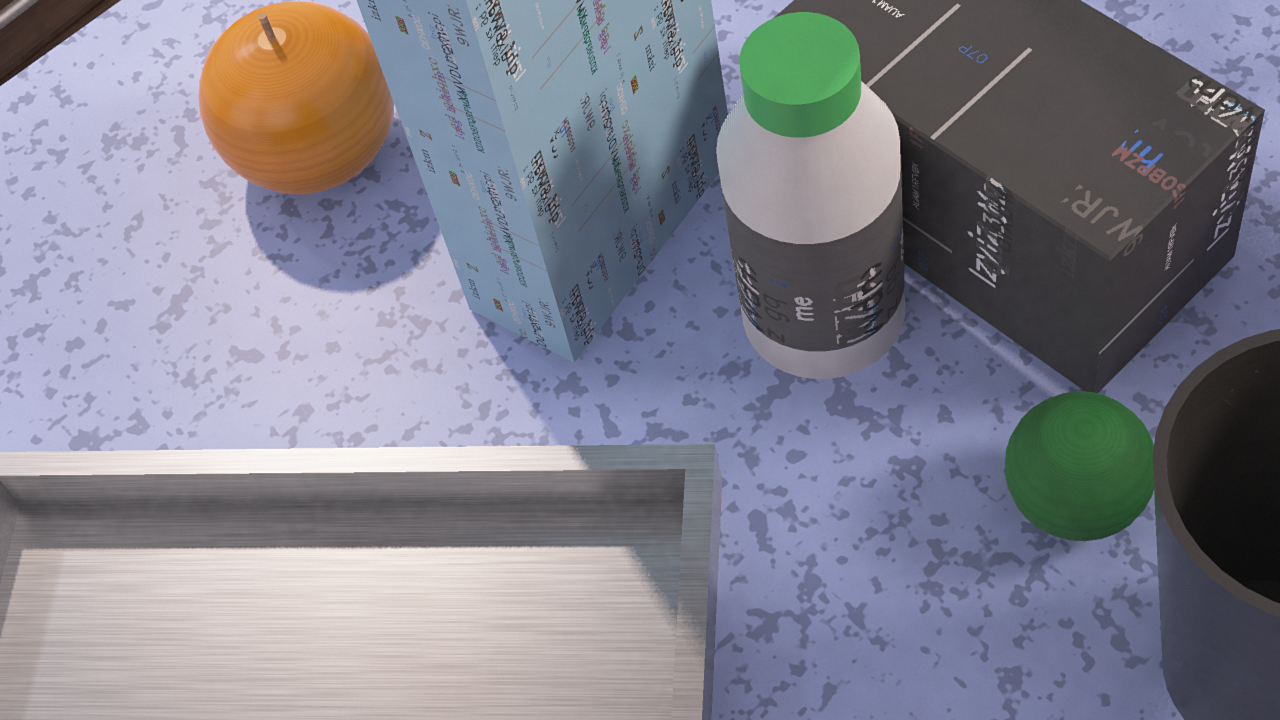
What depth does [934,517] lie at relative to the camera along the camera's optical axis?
548 millimetres

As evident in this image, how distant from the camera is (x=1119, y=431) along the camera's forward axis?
0.512m

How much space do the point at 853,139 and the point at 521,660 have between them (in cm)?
16.6

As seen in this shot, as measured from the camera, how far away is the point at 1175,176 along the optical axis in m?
0.515

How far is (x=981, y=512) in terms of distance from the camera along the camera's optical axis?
1.795 feet

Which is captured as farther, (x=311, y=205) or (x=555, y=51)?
(x=311, y=205)

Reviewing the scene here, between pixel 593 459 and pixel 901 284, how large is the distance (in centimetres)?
10.1

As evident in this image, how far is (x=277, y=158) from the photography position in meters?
0.603

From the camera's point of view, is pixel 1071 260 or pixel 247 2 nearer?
pixel 1071 260

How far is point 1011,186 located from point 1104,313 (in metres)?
0.042

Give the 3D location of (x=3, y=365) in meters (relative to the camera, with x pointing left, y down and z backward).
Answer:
(0.198, 0.002, -0.618)

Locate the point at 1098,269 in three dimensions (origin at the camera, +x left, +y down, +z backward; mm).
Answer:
(-118, -23, -511)

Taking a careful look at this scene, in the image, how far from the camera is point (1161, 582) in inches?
18.21

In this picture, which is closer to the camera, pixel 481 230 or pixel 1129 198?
pixel 1129 198

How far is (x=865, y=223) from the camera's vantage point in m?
0.520

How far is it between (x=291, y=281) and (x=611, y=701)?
0.588ft

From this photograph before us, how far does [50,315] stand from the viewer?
62.6 cm
